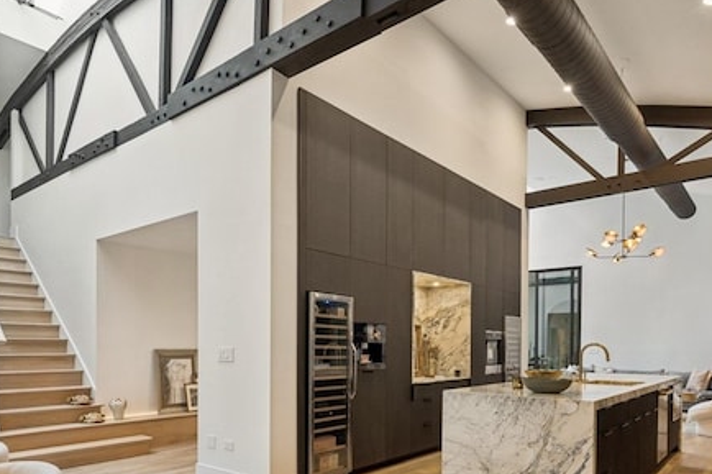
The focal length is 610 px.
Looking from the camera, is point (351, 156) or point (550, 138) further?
point (550, 138)

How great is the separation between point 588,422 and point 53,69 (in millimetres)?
8288

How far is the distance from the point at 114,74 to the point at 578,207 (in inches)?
395

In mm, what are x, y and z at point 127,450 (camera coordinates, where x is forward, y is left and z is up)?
(6156, 2396, -2230)

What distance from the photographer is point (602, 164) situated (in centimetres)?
1071

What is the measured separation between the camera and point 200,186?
5.51m

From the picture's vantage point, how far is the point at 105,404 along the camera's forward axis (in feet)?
22.2

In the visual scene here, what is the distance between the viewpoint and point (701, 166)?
8.01 metres

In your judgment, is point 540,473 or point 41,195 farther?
point 41,195

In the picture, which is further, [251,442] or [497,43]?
[497,43]

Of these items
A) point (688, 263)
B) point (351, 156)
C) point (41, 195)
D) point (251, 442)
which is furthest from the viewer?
point (688, 263)

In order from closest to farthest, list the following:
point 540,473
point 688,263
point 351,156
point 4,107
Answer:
point 540,473, point 351,156, point 4,107, point 688,263

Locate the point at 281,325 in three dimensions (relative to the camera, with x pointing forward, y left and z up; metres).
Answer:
(4.77, 0.60, -0.70)

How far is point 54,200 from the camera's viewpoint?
7926 mm

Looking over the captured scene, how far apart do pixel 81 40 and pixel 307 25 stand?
4690 millimetres

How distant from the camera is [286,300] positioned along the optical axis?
483cm

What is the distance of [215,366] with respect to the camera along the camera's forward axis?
16.7 ft

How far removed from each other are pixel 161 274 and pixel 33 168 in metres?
3.25

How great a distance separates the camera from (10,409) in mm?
6211

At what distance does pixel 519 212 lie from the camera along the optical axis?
9035mm

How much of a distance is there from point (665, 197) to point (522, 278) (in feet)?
11.2

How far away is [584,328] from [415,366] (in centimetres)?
780

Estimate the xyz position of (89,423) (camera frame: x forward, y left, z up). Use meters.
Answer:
(6.27, 2.84, -1.99)
